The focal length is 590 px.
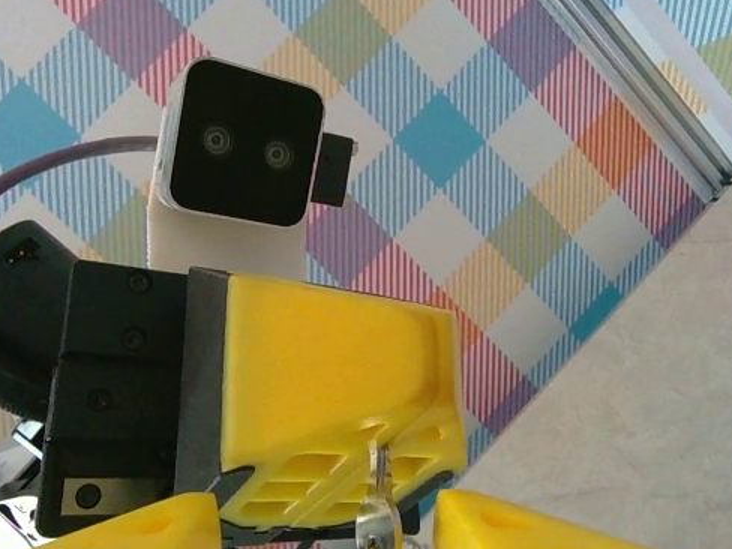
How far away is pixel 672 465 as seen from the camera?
0.515 meters

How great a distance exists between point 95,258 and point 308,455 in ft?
2.126

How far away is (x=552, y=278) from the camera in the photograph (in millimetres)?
811

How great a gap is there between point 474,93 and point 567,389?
381mm

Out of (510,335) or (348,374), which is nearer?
(348,374)

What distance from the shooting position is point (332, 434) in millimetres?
92

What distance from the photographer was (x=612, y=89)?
2.681ft

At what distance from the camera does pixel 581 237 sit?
2.685 ft

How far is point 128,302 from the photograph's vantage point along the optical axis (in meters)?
0.143

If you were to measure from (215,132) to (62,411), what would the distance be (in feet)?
0.275

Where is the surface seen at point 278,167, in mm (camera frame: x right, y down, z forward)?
(-26, -31, 172)

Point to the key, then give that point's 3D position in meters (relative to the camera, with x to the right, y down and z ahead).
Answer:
(377, 536), at (0.002, 0.044, 0.097)

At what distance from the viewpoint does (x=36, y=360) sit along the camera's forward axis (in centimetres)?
19.7

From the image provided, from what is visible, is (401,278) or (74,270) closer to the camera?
(74,270)

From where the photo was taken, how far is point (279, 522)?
0.381 ft

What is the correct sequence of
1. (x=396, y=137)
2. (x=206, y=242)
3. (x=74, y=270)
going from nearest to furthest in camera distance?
(x=74, y=270) → (x=206, y=242) → (x=396, y=137)

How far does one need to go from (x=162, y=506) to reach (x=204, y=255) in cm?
10.2

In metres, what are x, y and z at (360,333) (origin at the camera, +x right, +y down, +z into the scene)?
(-0.001, 0.010, 0.096)
